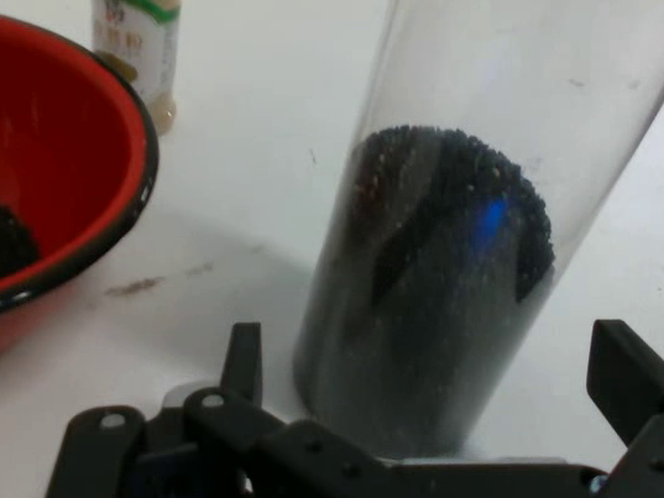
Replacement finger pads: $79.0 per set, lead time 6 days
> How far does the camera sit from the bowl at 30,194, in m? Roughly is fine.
0.27m
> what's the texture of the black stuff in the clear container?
grainy, like coarse granules
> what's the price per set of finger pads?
$79.0
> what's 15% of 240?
36
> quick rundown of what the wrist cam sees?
A clear container partly filled with black material sits on a white surface, with black gripper parts in the foreground. A red bowl is partly in view on the left, and a small labelled bottle is near the top left.
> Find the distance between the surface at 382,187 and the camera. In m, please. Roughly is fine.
0.18m
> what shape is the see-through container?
It's roughly a cylinder.
